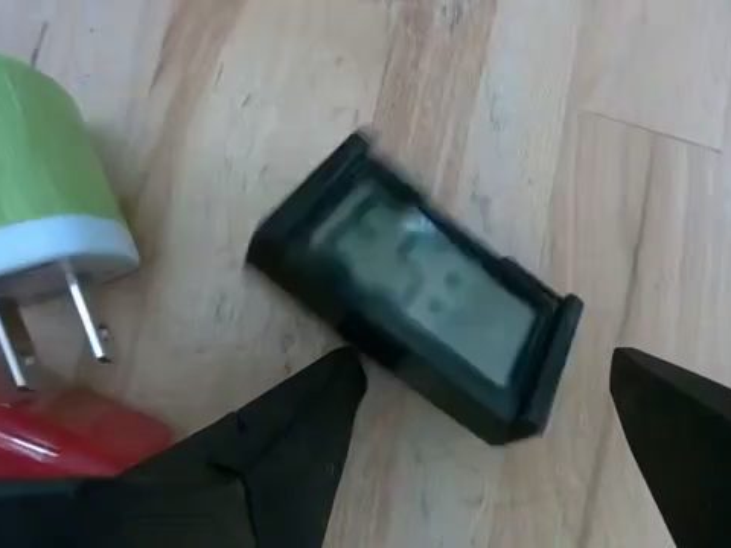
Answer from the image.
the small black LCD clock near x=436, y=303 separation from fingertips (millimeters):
22
